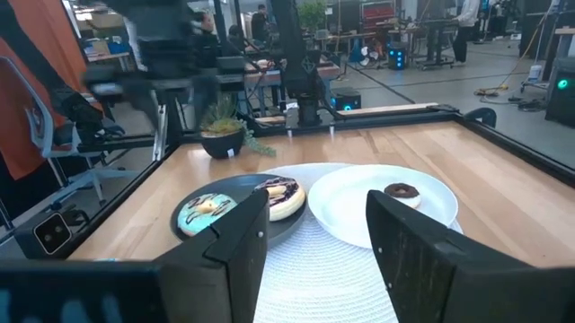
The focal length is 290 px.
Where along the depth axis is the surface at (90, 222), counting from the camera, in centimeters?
44.6
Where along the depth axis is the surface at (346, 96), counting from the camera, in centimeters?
289.9
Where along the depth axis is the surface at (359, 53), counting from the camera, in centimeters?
437.3
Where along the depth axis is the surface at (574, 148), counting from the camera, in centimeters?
221.9
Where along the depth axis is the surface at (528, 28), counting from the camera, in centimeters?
372.1
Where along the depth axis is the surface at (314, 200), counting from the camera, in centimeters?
41.9
